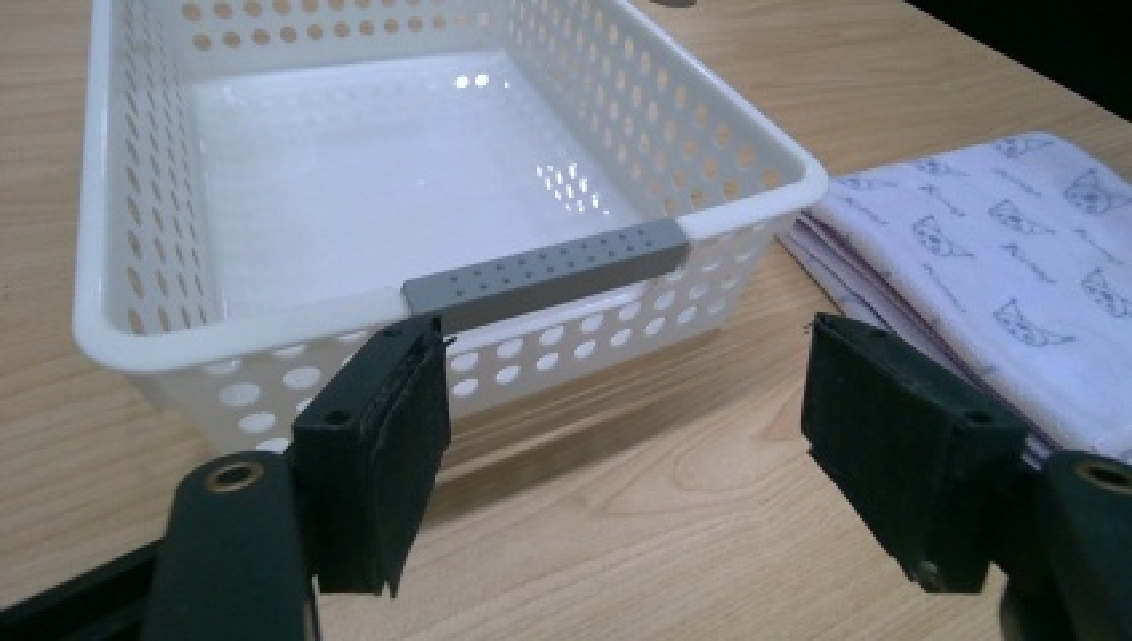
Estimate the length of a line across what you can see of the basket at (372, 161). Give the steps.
True size ≈ 20.4 cm
Edge pixels: (81, 225), (783, 225)
Size in pixels = 783 − 81 = 702 px
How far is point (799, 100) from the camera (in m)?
0.402
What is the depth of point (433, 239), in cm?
26.8
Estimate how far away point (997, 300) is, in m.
0.249
